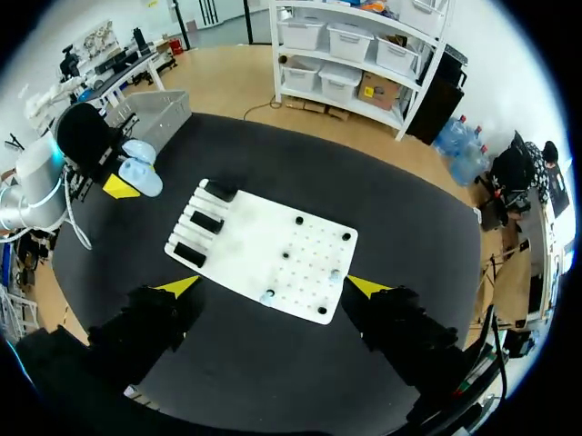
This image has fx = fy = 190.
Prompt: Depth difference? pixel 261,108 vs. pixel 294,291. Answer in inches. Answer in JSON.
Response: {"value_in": 51.6}

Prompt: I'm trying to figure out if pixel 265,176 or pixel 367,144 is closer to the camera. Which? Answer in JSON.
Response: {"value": "pixel 265,176"}

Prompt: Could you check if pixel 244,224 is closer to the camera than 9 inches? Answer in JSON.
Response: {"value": false}

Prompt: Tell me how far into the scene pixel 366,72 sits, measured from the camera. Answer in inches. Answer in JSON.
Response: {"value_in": 42.5}

